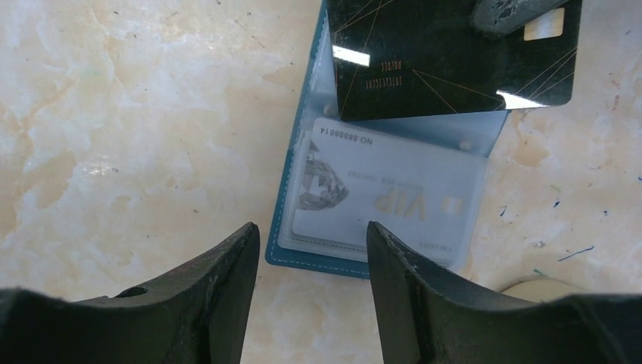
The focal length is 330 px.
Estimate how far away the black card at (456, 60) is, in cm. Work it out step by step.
Physical span ≈ 8.5 cm
Edges: (334, 60), (574, 60)
Span in the image = 574 − 334 = 240 px
Distance = focal length × physical span ÷ span in the image = 330 × 8.5 ÷ 240 = 11.7 cm
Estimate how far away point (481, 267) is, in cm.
19.2
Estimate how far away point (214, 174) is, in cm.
15.6
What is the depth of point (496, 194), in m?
0.181
